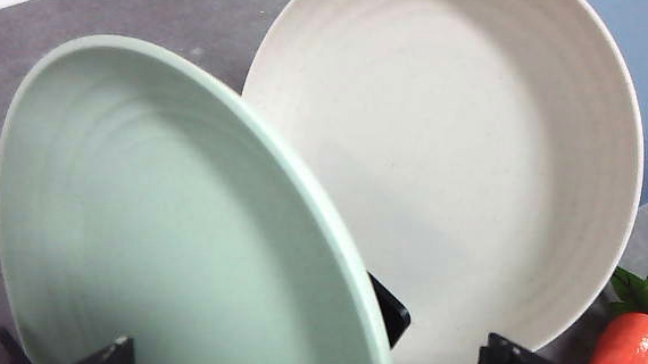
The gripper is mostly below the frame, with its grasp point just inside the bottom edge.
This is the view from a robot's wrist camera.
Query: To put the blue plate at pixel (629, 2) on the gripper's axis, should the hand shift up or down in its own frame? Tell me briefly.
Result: It's up.
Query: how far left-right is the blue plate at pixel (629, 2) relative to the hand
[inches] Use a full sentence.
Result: For the fingers to line up with the blue plate at pixel (629, 2), the hand should shift 8 inches to the right.
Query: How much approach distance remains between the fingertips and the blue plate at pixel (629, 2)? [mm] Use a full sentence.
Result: Along where the gripper points, the separation between its tips and the blue plate at pixel (629, 2) is 230 millimetres.
